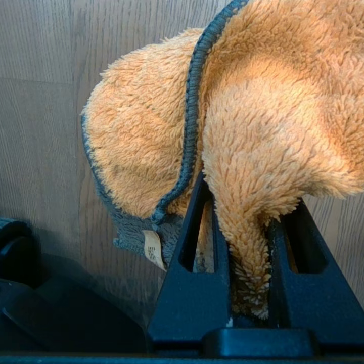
- depth of point (46, 157): 50.5 cm.
- point (77, 101)/point (50, 269) farther from lens: Point (50, 269).
- distance between point (77, 101) and point (71, 190): 13.3 cm.
